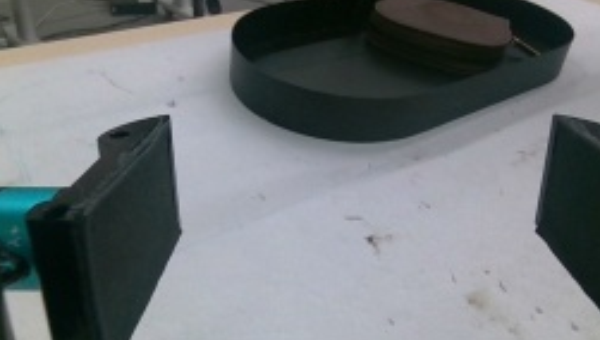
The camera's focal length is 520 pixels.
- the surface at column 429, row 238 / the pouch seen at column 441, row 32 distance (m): 0.19
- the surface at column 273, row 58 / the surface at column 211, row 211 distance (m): 0.17
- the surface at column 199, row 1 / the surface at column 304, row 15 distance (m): 0.82
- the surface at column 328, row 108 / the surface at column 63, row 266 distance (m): 0.23
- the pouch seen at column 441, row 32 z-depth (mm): 376
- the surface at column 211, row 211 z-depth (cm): 25
